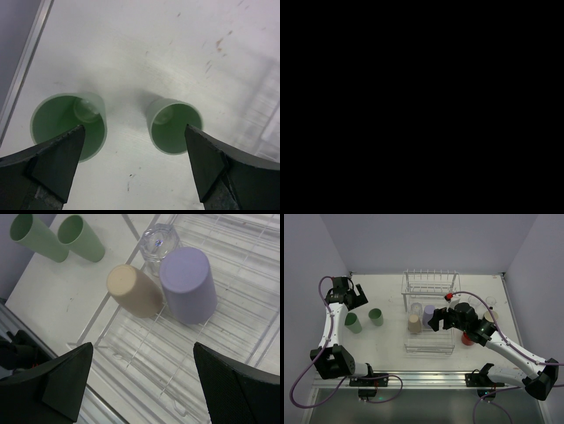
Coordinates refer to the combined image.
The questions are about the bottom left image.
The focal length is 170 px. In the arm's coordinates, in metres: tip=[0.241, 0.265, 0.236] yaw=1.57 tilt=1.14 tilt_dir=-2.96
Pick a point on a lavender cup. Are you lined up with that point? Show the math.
Lavender cup: pixel (188, 284)
Spot straight below the gripper: (182, 353)
Error right in the image ≈ 0.038 m
Error up in the image ≈ 0.071 m
Image right, in the arm's axes = (cos(yaw), sin(yaw)) = (cos(1.57), sin(1.57)) = (0.001, 1.000)
Image up, in the arm's axes = (-sin(yaw), cos(yaw)) = (-1.000, 0.001)
Move = error right * image right + error up * image up = 0.038 * (0.001, 1.000) + 0.071 * (-1.000, 0.001) = (-0.071, 0.038) m
Goal = tip + move = (0.241, 0.265) + (-0.071, 0.038) = (0.170, 0.303) m
Distance to move = sqrt((-0.071)^2 + 0.038^2) = 0.081 m
Lined up (within 0.02 m)? 0.081 >= 0.02, so no
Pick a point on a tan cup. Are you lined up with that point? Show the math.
Tan cup: pixel (136, 290)
Spot straight below the gripper: (182, 353)
Error right in the image ≈ -0.041 m
Error up in the image ≈ 0.087 m
Image right, in the arm's axes = (cos(yaw), sin(yaw)) = (cos(1.57), sin(1.57)) = (0.001, 1.000)
Image up, in the arm's axes = (-sin(yaw), cos(yaw)) = (-1.000, 0.001)
Move = error right * image right + error up * image up = -0.041 * (0.001, 1.000) + 0.087 * (-1.000, 0.001) = (-0.087, -0.041) m
Goal = tip + move = (0.241, 0.265) + (-0.087, -0.041) = (0.154, 0.224) m
Distance to move = sqrt((-0.087)^2 + (-0.041)^2) = 0.096 m
Lined up (within 0.02 m)? 0.096 >= 0.02, so no
